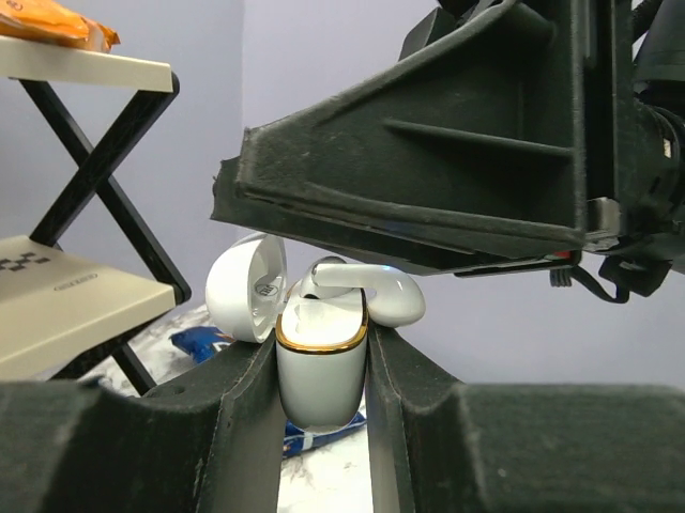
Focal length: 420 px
1. Let me know the depth of pixel <599, 32>.
A) 196 mm B) 113 mm
B) 113 mm
2. What is the distance between the camera and pixel <186, 167>?
A) 1070 mm B) 751 mm
B) 751 mm
3. Report the depth value at pixel <16, 249>.
A) 464 mm B) 1217 mm C) 1972 mm D) 751 mm
A) 464 mm
4. Guess how far pixel <87, 426> is from the lens.
A) 120 mm B) 37 mm C) 67 mm
B) 37 mm
5. Tell me the distance between pixel <186, 167> and pixel <457, 327>.
A) 267 mm B) 559 mm
B) 559 mm
6. How far is pixel <476, 109> from me, looking through this camera?
A) 74 mm B) 35 mm C) 107 mm D) 51 mm
C) 107 mm
7. What's the depth of pixel <250, 97> in this frame?
A) 1266 mm B) 809 mm
B) 809 mm
8. How long would a straight line from pixel <599, 32> to pixel <476, 109> be?
A) 90 mm B) 187 mm C) 43 mm D) 388 mm
C) 43 mm
